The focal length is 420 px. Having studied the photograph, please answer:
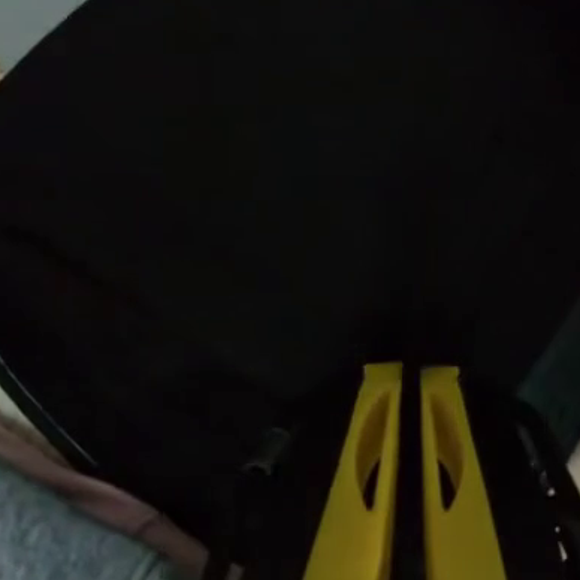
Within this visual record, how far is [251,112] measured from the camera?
0.757 feet

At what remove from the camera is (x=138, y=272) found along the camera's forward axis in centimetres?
22.1

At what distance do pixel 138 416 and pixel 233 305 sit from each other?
0.245ft

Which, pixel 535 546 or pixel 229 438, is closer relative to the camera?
pixel 535 546

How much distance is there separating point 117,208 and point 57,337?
0.242 ft

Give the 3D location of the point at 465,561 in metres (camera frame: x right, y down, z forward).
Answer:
(0.027, 0.045, 0.056)

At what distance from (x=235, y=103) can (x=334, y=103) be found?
0.055 m

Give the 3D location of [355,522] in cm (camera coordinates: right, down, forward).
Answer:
(1.0, 4.3, 6.9)

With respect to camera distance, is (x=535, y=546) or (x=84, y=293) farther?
(x=84, y=293)

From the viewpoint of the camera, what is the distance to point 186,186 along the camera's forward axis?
0.226 metres

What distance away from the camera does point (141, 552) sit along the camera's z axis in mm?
153

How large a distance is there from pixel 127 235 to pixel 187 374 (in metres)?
0.080

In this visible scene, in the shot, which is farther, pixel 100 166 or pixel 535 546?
pixel 100 166

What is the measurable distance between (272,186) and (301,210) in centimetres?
2.0

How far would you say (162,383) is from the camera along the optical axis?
20.9 cm

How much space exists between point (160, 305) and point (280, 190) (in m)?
0.086

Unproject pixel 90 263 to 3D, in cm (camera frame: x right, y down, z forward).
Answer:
(-10.9, -1.6, 22.2)

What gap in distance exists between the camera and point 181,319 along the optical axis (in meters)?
0.216

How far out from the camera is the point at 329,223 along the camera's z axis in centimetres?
22.1

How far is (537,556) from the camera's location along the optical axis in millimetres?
53

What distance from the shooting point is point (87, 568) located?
139mm
